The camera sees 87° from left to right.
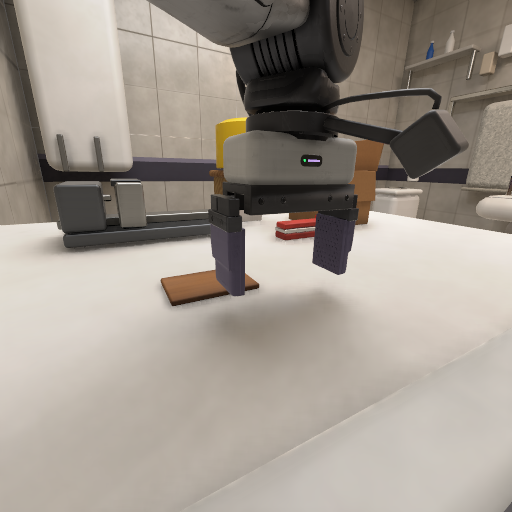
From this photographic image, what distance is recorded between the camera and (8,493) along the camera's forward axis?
0.101m

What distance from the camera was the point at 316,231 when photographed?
26.6 centimetres

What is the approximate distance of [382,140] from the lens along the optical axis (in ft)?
0.485

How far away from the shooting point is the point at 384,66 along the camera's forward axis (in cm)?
271.6

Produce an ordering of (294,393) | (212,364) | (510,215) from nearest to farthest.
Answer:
(294,393)
(212,364)
(510,215)

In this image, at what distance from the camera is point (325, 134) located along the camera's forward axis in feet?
0.610

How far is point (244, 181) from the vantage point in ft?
0.602

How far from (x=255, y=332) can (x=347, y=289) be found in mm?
126

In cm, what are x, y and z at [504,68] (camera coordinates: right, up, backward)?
(200.6, 151.4, -215.6)

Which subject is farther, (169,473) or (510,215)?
(510,215)

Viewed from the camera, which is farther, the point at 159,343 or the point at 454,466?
the point at 159,343

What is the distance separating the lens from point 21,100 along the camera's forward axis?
59.88 inches

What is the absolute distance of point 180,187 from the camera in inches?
83.19

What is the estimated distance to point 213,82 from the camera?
2013 mm

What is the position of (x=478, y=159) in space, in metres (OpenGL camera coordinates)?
(1.865, 0.809, -2.238)

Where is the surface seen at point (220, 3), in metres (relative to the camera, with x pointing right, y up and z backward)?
(-0.015, 0.108, -0.114)

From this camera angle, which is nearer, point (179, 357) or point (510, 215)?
point (179, 357)

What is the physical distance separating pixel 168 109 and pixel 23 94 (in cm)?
82.7

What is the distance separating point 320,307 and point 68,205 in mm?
373

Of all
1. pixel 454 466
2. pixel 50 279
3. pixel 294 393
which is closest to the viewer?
pixel 454 466

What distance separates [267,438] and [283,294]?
0.500 ft

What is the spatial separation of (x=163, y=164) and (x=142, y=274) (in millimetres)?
1922

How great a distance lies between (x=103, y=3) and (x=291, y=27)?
1883mm
